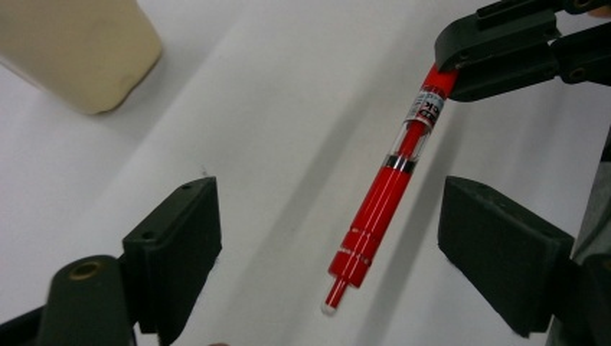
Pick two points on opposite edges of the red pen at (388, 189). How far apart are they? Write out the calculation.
Actual size ≈ 1.1 cm
Opposite edges: (373, 182), (401, 196)
Size in the image = √((401 − 373)² + (196 − 182)²) = 31 px
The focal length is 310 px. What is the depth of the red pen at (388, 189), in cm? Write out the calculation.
Distance = focal length × actual size / size in the image = 310 × 1.1 / 31 = 11.0 cm
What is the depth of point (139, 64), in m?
0.228
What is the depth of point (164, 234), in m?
0.068
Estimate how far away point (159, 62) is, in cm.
25.0
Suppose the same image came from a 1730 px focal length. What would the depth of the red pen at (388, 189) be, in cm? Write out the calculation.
Distance = focal length × actual size / size in the image = 1730 × 1.1 / 31 = 61.4 cm
